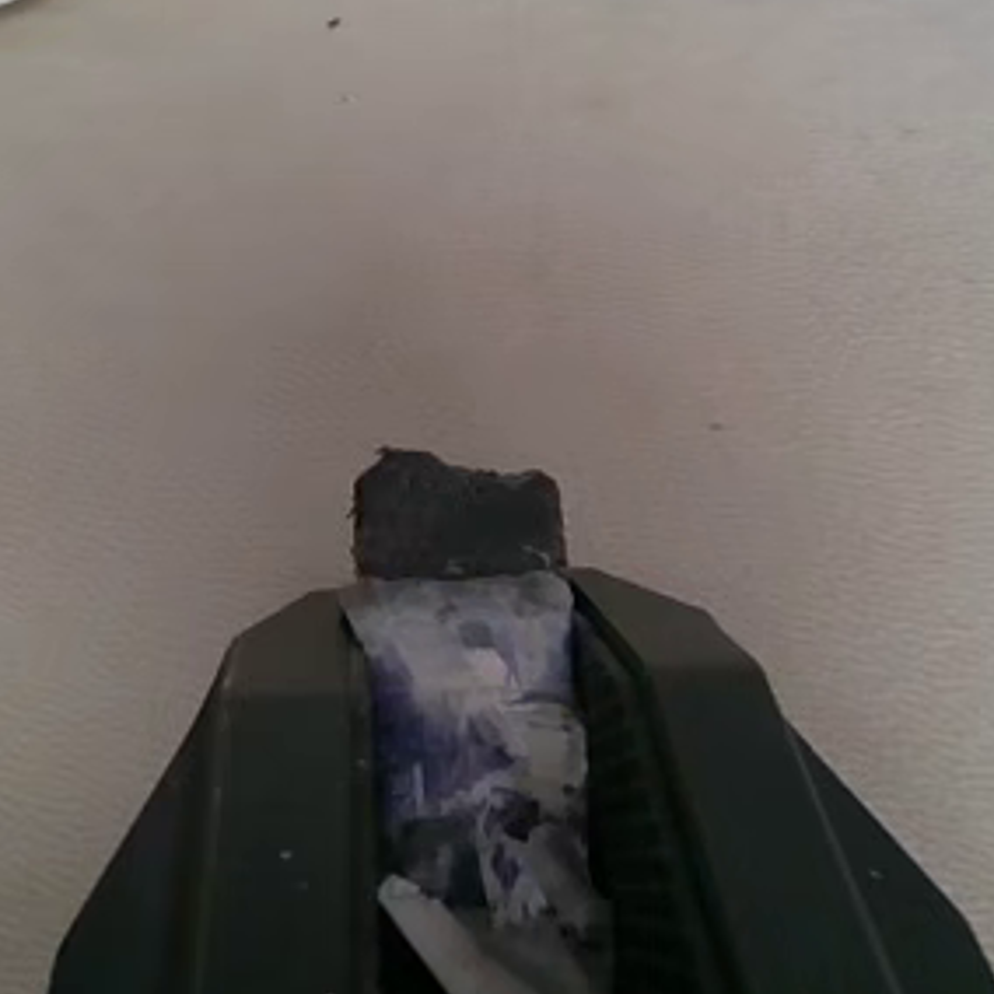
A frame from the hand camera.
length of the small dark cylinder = 0.6 inches.
